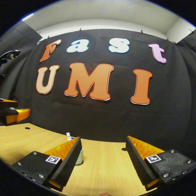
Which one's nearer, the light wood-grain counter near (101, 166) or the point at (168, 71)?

the light wood-grain counter near (101, 166)

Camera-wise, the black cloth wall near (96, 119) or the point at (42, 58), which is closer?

the black cloth wall near (96, 119)

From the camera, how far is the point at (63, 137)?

63.5 centimetres

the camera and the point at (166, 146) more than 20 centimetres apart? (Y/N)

Y

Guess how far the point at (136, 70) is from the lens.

59.3 centimetres

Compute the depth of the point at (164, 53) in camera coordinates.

56.5 centimetres

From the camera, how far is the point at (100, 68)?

63.5 centimetres

